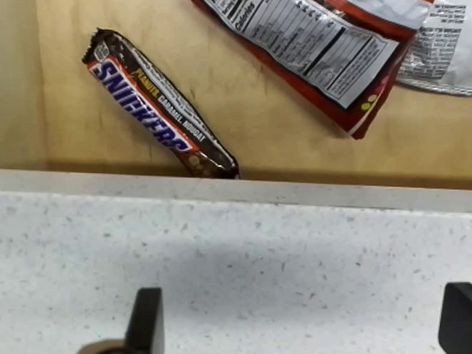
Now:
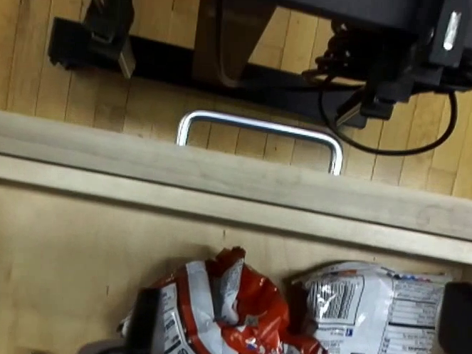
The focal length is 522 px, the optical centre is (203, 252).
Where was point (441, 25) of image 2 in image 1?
out of view
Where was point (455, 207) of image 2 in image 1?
out of view
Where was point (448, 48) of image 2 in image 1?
out of view
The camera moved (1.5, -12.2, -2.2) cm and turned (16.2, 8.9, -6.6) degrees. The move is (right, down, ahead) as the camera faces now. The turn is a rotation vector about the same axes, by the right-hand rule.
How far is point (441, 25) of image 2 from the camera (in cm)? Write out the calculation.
In image 1: out of view, so can't triangulate
Depth by eye: about 28.1 cm
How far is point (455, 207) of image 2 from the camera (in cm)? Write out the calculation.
In image 1: out of view, so can't triangulate
Depth by eye: about 26.7 cm
